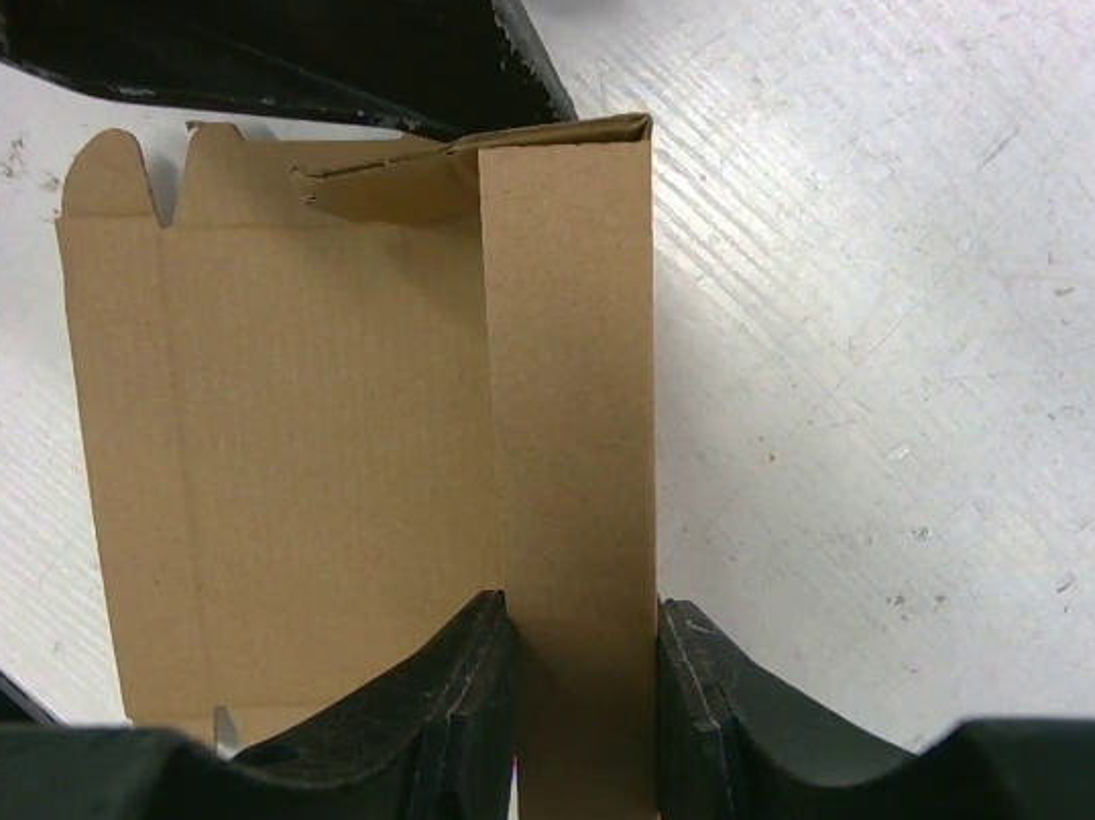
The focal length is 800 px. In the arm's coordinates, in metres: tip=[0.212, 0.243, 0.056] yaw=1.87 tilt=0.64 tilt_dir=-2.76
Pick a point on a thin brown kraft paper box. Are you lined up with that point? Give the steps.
Thin brown kraft paper box: pixel (369, 401)
Going straight down, the gripper lands at: (572, 580)
Offset right in the picture ≈ -0.054 m
Offset up in the picture ≈ 0.026 m
Picture right, in the arm's axes = (cos(yaw), sin(yaw)) = (cos(1.87), sin(1.87)) = (-0.295, 0.956)
Picture up, in the arm's axes = (-sin(yaw), cos(yaw)) = (-0.956, -0.295)
Move = offset right × picture right + offset up × picture up = -0.054 × (-0.295, 0.956) + 0.026 × (-0.956, -0.295) = (-0.009, -0.059) m
Goal = tip + move = (0.212, 0.243) + (-0.009, -0.059) = (0.203, 0.184) m
Length of the move = √((-0.009)² + (-0.059)²) = 0.060 m
Lined up (within 0.02 m)? 0.060 ≥ 0.02, so no
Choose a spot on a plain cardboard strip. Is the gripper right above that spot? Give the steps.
Plain cardboard strip: pixel (566, 208)
Going straight down, the gripper lands at: (572, 580)
Offset right in the picture ≈ 0.002 m
Offset up in the picture ≈ 0.063 m
Picture right, in the arm's axes = (cos(yaw), sin(yaw)) = (cos(1.87), sin(1.87)) = (-0.295, 0.956)
Picture up, in the arm's axes = (-sin(yaw), cos(yaw)) = (-0.956, -0.295)
Move = offset right × picture right + offset up × picture up = 0.002 × (-0.295, 0.956) + 0.063 × (-0.956, -0.295) = (-0.061, -0.017) m
Goal = tip + move = (0.212, 0.243) + (-0.061, -0.017) = (0.151, 0.226) m
Length of the move = √((-0.061)² + (-0.017)²) = 0.063 m
Lined up (within 0.02 m)? 0.063 ≥ 0.02, so no
